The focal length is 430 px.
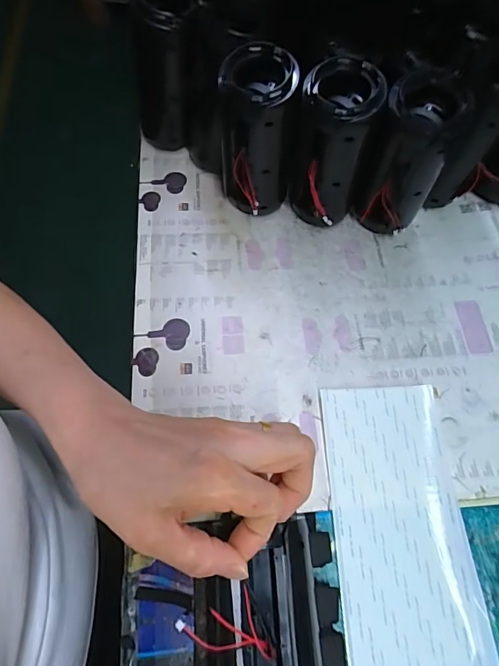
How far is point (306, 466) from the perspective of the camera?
0.846 feet

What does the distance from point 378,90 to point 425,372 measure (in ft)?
0.761

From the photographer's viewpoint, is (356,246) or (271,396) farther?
(356,246)

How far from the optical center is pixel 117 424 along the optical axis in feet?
0.832

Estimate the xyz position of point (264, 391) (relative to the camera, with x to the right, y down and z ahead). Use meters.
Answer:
(0.013, 0.050, 0.370)

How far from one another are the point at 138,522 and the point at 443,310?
329 mm

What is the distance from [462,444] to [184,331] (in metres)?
0.255

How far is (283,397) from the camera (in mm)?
369

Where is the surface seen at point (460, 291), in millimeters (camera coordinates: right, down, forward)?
(206, -40, 424)

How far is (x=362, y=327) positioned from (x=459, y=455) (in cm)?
13.3

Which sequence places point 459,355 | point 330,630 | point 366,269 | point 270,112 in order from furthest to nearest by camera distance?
point 366,269 → point 459,355 → point 270,112 → point 330,630

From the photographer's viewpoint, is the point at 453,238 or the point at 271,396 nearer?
the point at 271,396

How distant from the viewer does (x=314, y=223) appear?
447 mm

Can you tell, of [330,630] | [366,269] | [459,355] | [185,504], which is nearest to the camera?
[185,504]

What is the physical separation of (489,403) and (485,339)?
0.202 feet

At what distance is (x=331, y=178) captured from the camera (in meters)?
0.377

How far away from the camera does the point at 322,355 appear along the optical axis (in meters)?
0.387

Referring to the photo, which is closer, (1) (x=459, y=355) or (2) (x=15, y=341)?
(2) (x=15, y=341)

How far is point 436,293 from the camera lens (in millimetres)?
423

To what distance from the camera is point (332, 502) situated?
32.9 cm

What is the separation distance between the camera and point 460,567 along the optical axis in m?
0.315

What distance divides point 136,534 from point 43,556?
0.130 meters

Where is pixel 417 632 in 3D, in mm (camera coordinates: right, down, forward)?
(117, 207, 301)
